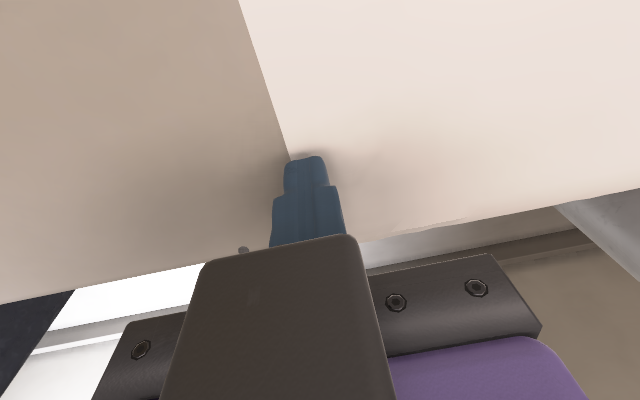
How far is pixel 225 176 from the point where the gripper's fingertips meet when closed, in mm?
50

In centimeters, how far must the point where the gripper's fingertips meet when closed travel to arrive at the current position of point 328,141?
2.3

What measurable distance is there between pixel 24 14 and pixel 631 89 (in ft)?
0.93

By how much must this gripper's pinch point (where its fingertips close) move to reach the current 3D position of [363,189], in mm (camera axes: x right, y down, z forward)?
(32, 4, 24)

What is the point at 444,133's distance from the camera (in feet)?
0.54

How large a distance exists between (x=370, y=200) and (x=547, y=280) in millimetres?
1509

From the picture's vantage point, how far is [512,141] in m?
0.17

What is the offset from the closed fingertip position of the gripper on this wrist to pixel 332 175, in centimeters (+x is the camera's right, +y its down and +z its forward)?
(1.3, -0.4, 1.3)

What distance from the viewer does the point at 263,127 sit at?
15.4 cm

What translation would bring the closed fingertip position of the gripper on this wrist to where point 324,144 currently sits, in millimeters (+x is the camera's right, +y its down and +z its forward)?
(8, -19, 2)

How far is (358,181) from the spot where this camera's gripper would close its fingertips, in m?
0.04

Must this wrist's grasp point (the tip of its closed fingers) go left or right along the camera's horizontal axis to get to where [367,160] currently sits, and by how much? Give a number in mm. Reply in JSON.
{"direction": "right", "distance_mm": 33}

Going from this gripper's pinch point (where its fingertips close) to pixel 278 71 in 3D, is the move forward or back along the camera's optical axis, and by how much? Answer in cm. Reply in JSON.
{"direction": "back", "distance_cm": 2.0}

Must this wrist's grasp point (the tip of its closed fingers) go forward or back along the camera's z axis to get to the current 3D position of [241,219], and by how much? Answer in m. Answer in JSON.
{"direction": "forward", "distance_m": 0.032}

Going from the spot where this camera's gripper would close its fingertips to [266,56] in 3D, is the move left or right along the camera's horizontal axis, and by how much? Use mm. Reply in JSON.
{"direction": "left", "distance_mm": 18}

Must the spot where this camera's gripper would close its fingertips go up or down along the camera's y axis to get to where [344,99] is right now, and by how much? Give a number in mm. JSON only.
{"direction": "up", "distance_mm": 40}

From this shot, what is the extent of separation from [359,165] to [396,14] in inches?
2.88

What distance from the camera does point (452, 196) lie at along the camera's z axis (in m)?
0.19

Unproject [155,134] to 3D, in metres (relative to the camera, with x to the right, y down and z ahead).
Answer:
(-0.084, -0.034, 0.152)

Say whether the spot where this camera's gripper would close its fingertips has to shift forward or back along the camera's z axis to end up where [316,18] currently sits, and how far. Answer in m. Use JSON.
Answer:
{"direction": "back", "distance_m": 0.031}
